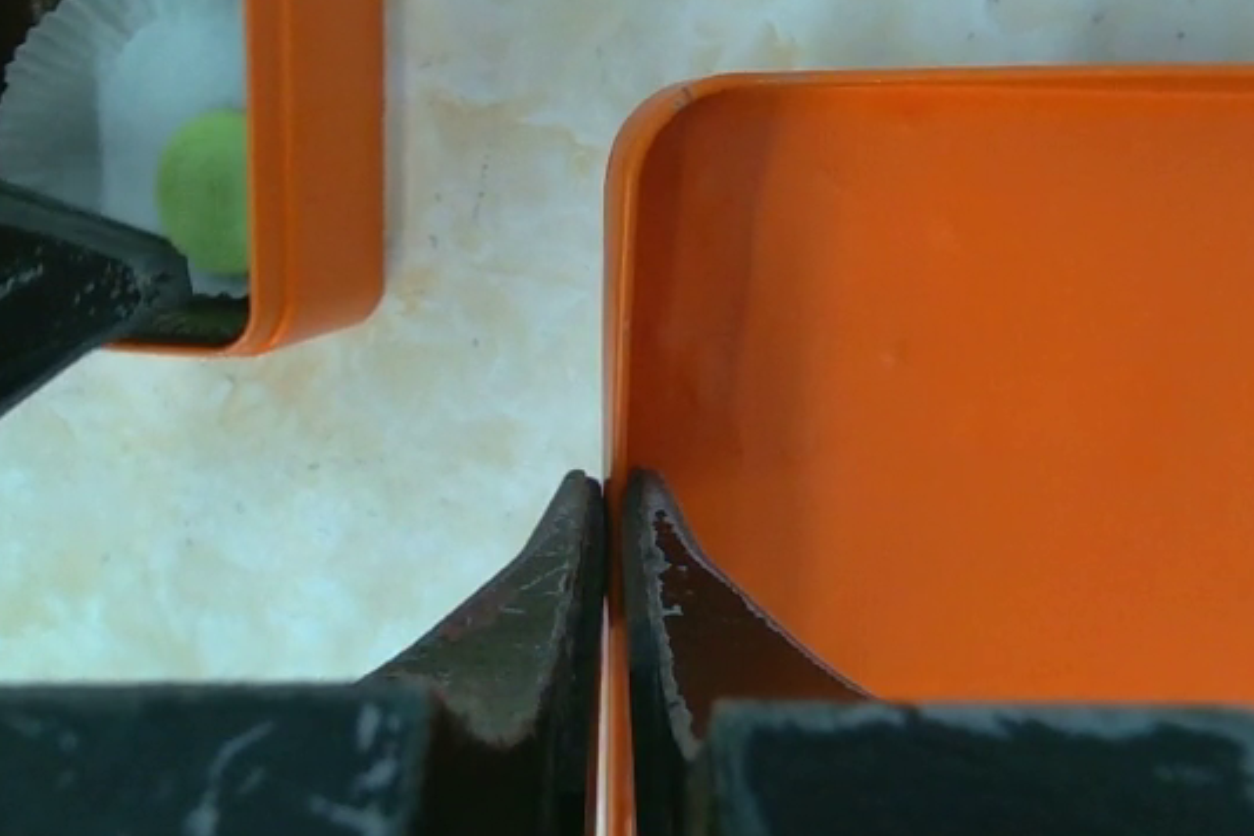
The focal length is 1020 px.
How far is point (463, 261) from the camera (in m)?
0.28
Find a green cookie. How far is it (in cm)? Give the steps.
Pixel: (200, 179)
Edge pixels: (203, 113), (203, 268)
Apparent span = 268 - 113 = 155 px
Actual span ≈ 4.3 cm
Distance from the camera = focal length · actual span / apparent span = 1020 · 4.3 / 155 = 28.3 cm
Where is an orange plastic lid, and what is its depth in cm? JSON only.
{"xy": [1126, 365], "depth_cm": 16.5}
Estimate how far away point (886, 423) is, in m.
0.17
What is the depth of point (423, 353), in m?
0.29
